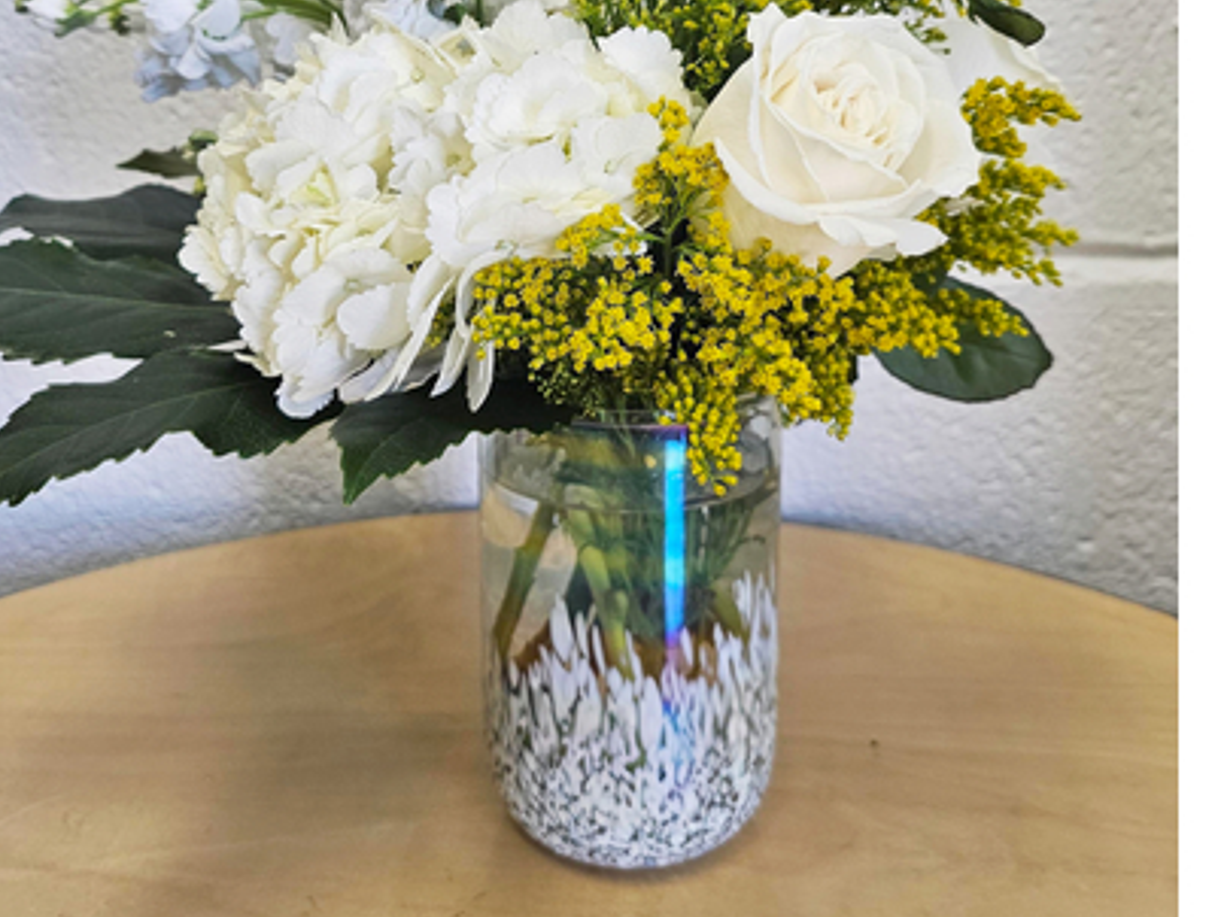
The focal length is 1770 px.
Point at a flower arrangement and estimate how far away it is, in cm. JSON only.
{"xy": [520, 104], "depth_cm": 51.9}
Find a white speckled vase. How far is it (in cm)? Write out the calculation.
Position in the image: (633, 639)
Opposite edges: (627, 420), (633, 863)
Size in pixels = sqrt((633 - 627)^2 + (863 - 420)^2) = 443 px
Real size ≈ 15.2 cm
Distance from the camera = focal length * real size / size in pixels = 1770 * 15.2 / 443 = 60.7 cm
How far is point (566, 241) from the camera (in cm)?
51.2
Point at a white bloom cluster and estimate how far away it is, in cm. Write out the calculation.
Position in the image: (414, 186)
Opposite edges: (232, 302), (657, 34)
Size in pixels = sqrt((657 - 232)^2 + (302 - 34)^2) = 502 px
Real size ≈ 14.9 cm
Distance from the camera = focal length * real size / size in pixels = 1770 * 14.9 / 502 = 52.5 cm
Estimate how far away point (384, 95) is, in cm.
53.1
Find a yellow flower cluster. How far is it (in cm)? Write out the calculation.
Position in the image: (754, 296)
Opposite edges: (481, 344), (1070, 235)
Size in pixels = sqrt((1070 - 481)^2 + (344 - 235)^2) = 599 px
Real size ≈ 18.0 cm
Distance from the camera = focal length * real size / size in pixels = 1770 * 18.0 / 599 = 53.2 cm
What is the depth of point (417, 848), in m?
0.651
